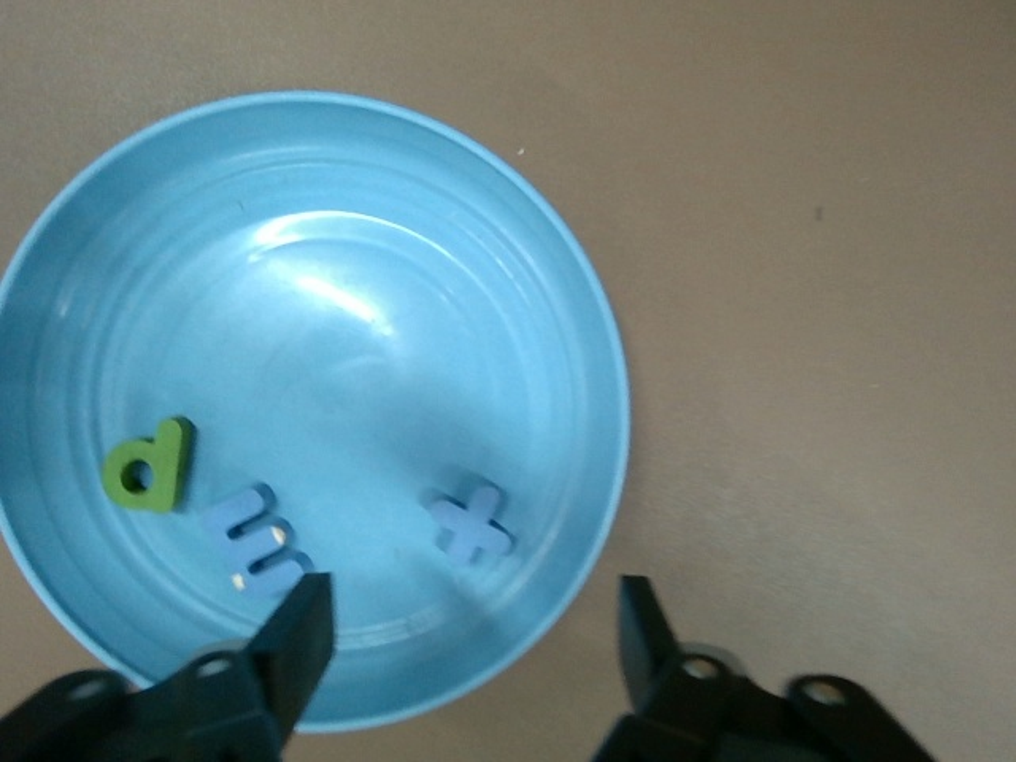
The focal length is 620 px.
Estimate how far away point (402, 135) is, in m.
0.190
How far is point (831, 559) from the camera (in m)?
0.231
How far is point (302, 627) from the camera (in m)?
0.136
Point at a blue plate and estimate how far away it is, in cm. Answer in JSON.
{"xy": [318, 208], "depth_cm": 20.4}
